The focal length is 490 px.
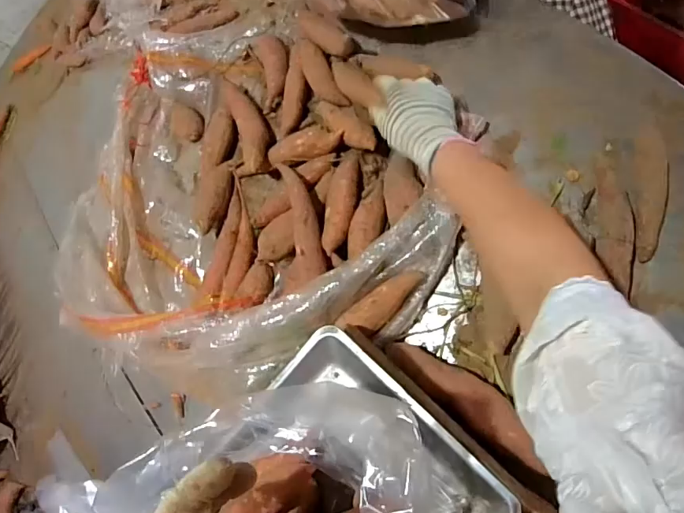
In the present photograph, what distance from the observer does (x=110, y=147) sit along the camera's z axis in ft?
2.408

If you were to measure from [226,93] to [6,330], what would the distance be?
2.190 feet

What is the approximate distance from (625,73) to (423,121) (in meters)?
0.285

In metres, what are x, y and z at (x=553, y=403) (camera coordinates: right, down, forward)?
(0.127, 0.085, 0.257)

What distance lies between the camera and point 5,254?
2.878 ft

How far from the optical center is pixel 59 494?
632 millimetres

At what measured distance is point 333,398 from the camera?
0.386 meters

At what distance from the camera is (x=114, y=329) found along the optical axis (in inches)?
23.75

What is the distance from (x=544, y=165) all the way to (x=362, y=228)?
22.3cm

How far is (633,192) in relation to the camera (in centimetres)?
45.0

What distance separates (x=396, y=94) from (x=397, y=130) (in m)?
0.044

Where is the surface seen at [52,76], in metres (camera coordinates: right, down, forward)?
(-0.684, -0.443, 0.958)

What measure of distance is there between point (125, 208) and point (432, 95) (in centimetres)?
49.4

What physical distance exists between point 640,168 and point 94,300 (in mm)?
725

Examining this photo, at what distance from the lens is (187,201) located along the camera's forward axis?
2.276ft

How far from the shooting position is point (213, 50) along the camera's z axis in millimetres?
729

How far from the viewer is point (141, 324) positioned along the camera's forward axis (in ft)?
1.861

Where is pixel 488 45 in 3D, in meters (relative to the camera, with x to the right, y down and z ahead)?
(0.196, -0.267, 0.563)
